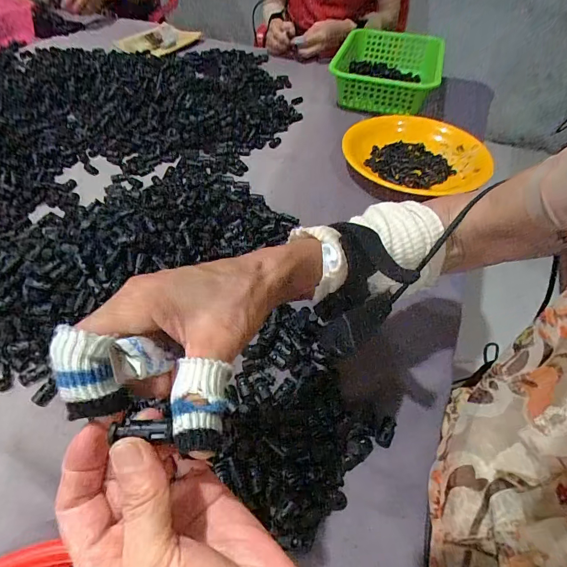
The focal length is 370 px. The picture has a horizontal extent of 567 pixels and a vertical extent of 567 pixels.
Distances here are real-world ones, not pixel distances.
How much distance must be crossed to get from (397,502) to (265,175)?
1.721 ft

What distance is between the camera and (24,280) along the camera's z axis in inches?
16.10

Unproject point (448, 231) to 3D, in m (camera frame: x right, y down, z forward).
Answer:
(0.138, -0.044, 0.314)

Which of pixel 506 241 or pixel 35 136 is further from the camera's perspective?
pixel 35 136

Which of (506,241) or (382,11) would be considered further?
(382,11)

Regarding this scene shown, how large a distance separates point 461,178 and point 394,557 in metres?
0.560

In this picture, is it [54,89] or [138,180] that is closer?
[138,180]

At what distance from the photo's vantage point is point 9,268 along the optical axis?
0.437 meters

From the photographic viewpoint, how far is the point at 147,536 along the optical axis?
144mm

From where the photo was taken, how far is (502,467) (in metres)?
0.260

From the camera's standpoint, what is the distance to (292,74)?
95.3 centimetres

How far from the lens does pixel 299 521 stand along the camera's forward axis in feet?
1.013

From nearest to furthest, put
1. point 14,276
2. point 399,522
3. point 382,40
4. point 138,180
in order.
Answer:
point 399,522 → point 14,276 → point 138,180 → point 382,40

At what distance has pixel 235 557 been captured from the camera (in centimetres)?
16.7

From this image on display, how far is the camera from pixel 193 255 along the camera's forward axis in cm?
47.6

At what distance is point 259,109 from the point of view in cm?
73.6

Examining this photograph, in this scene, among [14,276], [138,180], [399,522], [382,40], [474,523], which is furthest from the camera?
[382,40]

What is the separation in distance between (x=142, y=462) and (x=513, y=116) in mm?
1960

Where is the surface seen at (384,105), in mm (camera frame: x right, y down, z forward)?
(213, -376, 790)

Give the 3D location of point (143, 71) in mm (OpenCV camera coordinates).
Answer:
(-286, -431, 763)

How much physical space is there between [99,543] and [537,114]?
2037mm

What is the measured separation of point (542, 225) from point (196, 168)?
1.706 ft

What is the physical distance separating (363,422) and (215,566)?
0.239 m
